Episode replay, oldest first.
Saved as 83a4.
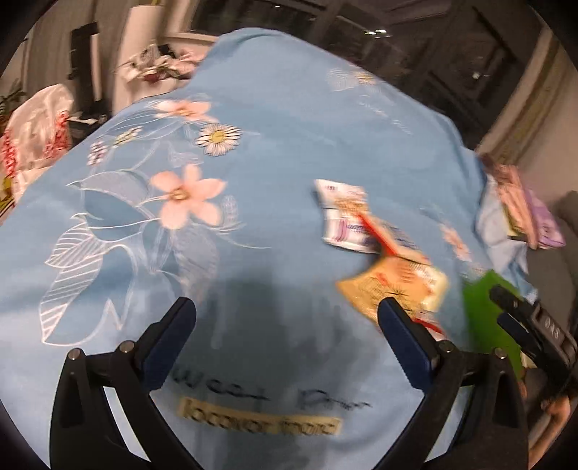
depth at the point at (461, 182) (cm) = 51.9
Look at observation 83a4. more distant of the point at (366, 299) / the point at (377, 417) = point at (366, 299)
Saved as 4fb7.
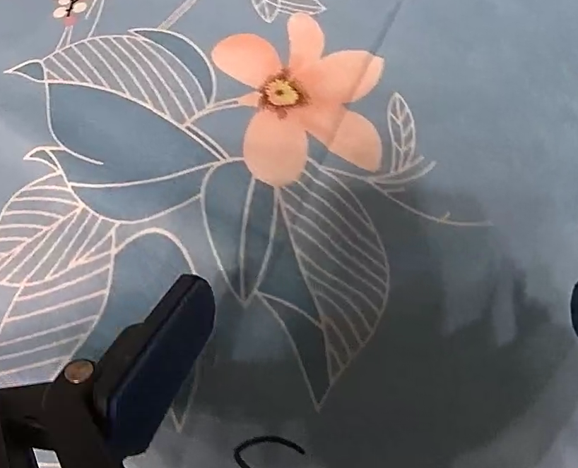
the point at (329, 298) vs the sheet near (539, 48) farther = sheet near (539, 48)
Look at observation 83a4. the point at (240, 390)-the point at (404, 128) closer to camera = point at (240, 390)
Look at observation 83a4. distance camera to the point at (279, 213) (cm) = 23.2
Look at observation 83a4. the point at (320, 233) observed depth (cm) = 23.7
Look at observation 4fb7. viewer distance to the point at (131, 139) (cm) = 15.8
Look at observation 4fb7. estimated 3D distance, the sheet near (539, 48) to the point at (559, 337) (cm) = 17.6
